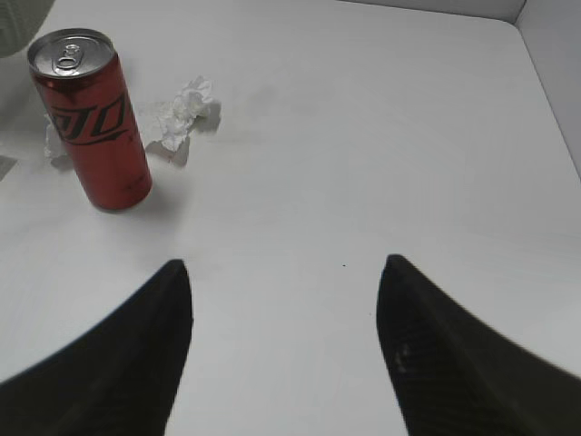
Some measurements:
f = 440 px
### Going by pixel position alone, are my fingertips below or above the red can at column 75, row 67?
Below

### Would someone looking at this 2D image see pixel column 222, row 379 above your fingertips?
No

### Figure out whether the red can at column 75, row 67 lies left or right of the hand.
Left

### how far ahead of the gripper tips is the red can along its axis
190 mm

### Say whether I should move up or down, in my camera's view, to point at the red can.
Up

